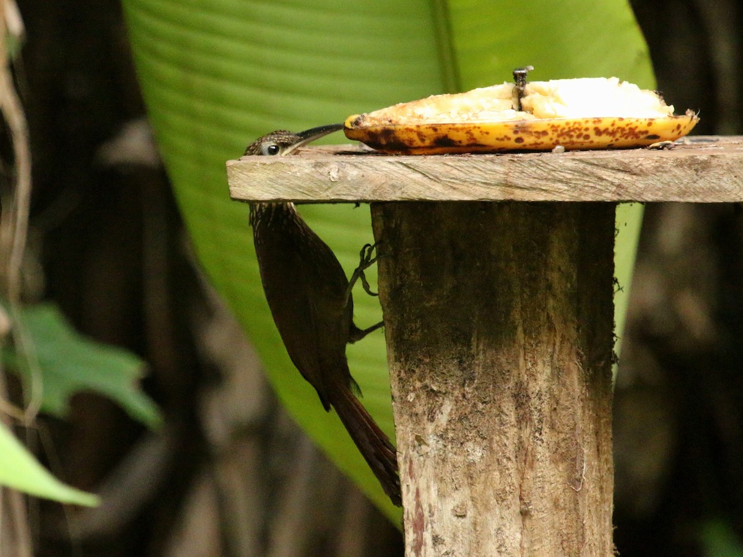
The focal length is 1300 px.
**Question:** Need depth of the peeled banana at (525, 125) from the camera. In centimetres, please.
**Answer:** 55.6 cm

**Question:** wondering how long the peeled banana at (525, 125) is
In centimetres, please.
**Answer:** 15.6 cm

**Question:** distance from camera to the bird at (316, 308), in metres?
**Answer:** 0.822 m

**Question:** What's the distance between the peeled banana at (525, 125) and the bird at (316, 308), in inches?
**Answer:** 11.7 in

